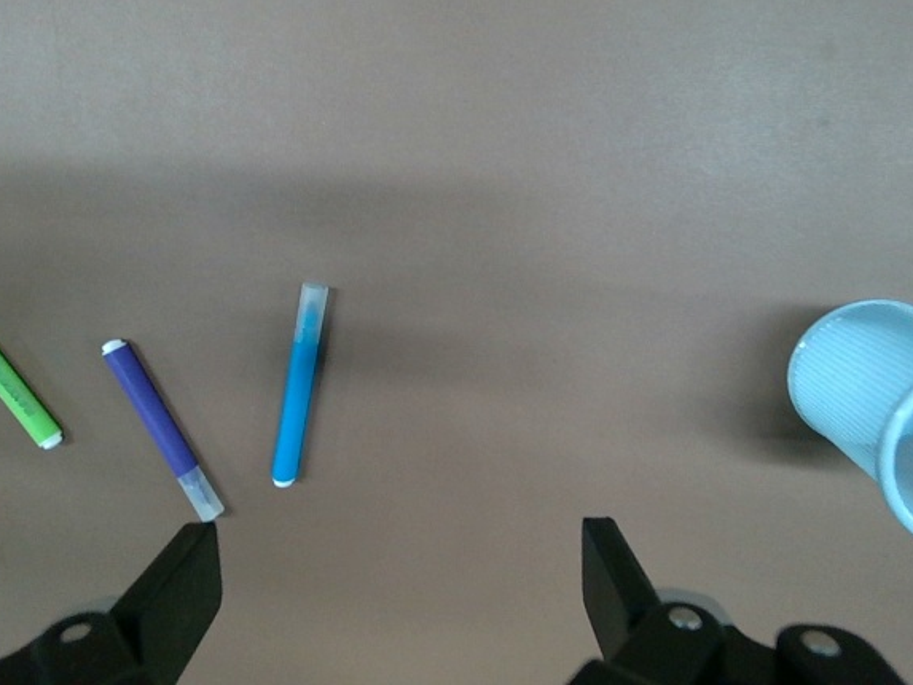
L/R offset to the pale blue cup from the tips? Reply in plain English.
Should be 0.196 m to the right.
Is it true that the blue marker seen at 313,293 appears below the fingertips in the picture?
No.
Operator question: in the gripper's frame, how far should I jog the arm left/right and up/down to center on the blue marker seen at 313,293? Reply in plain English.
It's 0.063 m to the left and 0.043 m up in the gripper's frame.
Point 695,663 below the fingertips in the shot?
Yes.
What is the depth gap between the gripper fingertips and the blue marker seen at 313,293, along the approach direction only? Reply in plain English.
It's 0.207 m.
